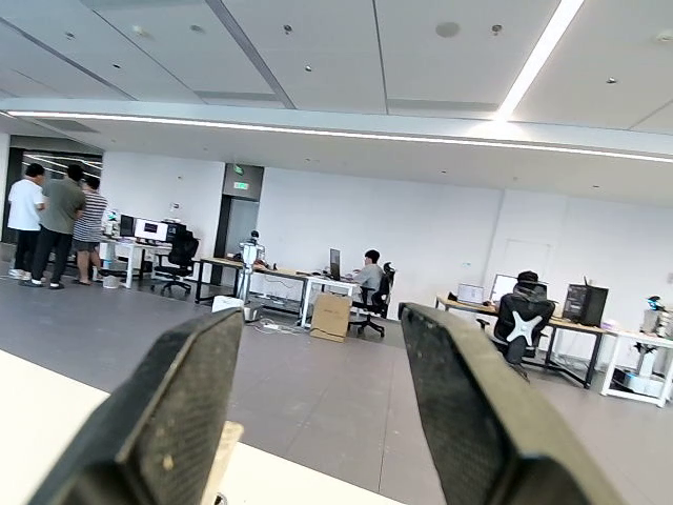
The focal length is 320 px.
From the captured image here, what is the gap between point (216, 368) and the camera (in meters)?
0.080

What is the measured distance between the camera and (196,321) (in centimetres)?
8.0

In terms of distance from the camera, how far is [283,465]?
0.410 m

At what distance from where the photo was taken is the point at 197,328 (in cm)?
7.5

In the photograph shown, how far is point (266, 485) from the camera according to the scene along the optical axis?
0.375m

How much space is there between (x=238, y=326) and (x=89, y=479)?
1.98 inches

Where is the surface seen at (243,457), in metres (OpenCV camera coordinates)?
(-0.113, 0.227, 0.415)

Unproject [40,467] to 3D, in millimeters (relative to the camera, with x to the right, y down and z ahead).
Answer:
(-329, 211, 352)

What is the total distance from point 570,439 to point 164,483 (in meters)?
0.071

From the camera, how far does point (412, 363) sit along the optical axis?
0.088m

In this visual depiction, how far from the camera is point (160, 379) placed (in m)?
0.062

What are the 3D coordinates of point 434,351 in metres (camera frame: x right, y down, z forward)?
(0.024, 0.016, 0.074)

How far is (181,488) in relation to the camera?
6.4 centimetres

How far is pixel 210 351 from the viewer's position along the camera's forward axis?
78mm

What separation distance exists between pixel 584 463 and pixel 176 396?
2.80 inches
